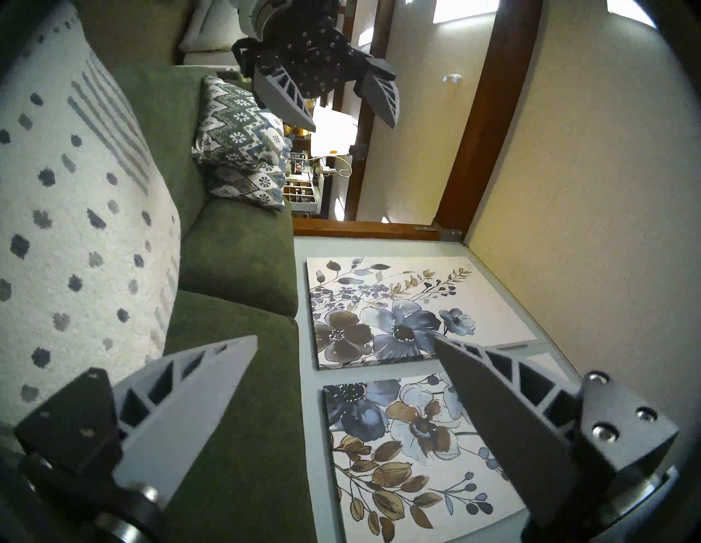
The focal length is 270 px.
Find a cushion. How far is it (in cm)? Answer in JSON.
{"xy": [244, 491], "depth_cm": 44.3}
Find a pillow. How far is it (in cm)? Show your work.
Pixel: (239, 134)
Endpoints: (199, 119), (283, 131)
Size in the image = √((283 - 199)² + (131 - 119)²) = 85 px
Physical size ≈ 32.6 cm
Distance = focal length × physical size / size in the image = 270 × 32.6 / 85 = 103.6 cm
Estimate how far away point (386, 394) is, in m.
1.050
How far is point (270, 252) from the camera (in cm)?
105.6
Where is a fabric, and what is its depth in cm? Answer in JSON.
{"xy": [164, 95], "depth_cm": 64.3}
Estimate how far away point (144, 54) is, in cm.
120.3
